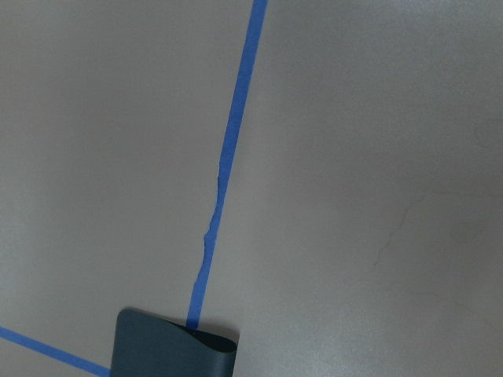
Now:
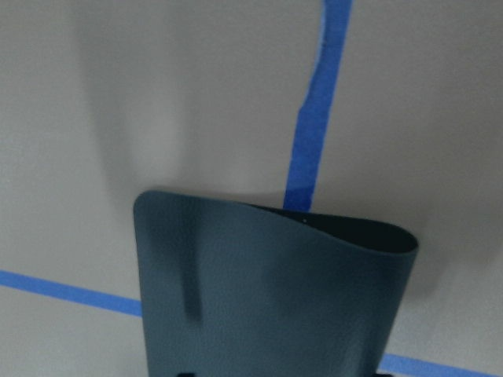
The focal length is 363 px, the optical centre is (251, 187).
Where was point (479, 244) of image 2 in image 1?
[270, 355]
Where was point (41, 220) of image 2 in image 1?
[70, 316]
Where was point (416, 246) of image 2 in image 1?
[236, 349]
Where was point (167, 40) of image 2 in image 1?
[146, 247]
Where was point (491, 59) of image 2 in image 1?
[264, 275]
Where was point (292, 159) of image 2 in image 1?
[191, 303]
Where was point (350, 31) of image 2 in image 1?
[214, 256]
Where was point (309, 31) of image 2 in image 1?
[199, 253]
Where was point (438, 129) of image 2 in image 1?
[248, 299]
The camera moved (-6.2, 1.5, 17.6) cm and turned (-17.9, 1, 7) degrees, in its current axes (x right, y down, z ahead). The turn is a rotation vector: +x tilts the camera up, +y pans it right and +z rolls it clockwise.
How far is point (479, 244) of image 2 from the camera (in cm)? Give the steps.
In image 1: (270, 355)
Lens distortion: small
With the camera's turn undone = (270, 355) rotated by (17.9, -1, -7) degrees = (274, 229)
Disparity in x = 274 − 479 = -205 px
Pixels from centre = 274 − 251 = 23 px
Depth = (focal length × move right − pixels from centre × move ahead) ÷ disparity = (363 × (-6.2) − 23 × 17.6) ÷ (-205) = (-2250.6 − 404.8) ÷ (-205) = -2655.4 ÷ (-205) = 13.0 cm
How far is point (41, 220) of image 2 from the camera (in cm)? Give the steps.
In image 1: (70, 316)
Lens distortion: small
With the camera's turn undone = (70, 316) rotated by (17.9, -1, -7) degrees = (84, 218)
Disparity in x = 84 − 41 = 43 px
Pixels from centre = 84 − 251 = -167 px
Depth = (focal length × move right − pixels from centre × move ahead) ÷ disparity = (363 × (-6.2) − (-167) × 17.6) ÷ 43 = (-2250.6 − (-2939.2)) ÷ 43 = 688.6 ÷ 43 = 16.0 cm
